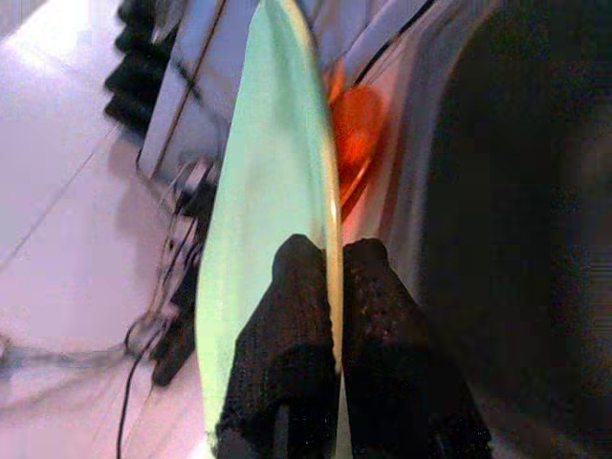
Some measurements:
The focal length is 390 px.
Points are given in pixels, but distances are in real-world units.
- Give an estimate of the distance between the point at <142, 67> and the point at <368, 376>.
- Approximately 29.5 inches.
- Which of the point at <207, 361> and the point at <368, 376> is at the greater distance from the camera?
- Farther: the point at <207, 361>
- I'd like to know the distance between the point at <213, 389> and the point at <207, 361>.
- Straight line: 0.7 inches.
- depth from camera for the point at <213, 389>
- 8.8 inches.
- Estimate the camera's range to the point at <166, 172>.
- Depth: 33.7 inches.
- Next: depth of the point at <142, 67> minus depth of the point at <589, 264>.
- Close to 15.2 inches.
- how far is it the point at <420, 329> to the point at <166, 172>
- Around 34.3 inches, point to point.
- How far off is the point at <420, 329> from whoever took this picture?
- Around 2.5 inches.
